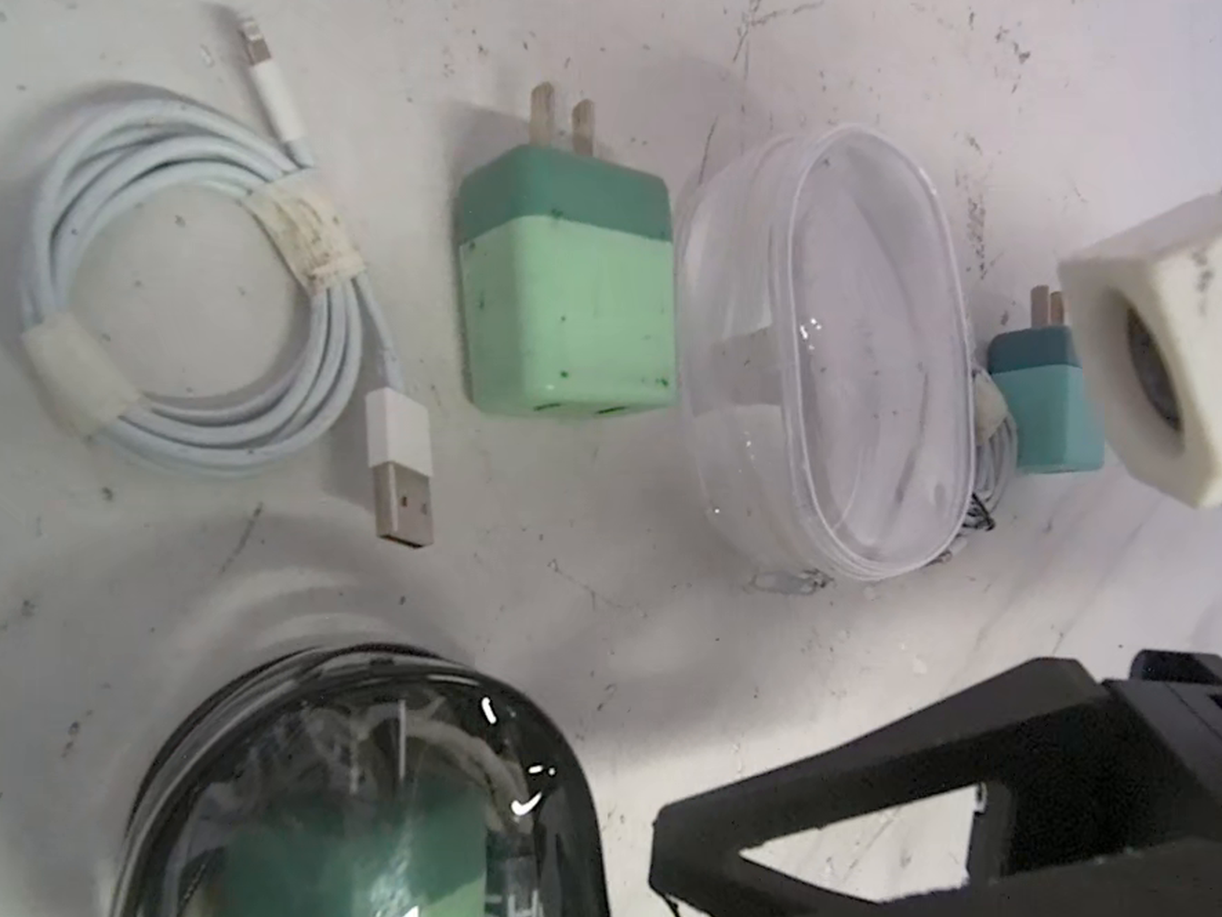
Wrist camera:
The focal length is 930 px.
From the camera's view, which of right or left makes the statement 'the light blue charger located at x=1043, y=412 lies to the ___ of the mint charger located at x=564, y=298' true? right
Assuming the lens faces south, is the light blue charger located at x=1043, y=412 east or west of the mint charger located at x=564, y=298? west
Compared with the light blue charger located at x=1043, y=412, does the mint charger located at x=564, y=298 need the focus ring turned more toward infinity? no
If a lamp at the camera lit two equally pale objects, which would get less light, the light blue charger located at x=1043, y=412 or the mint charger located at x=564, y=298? the light blue charger
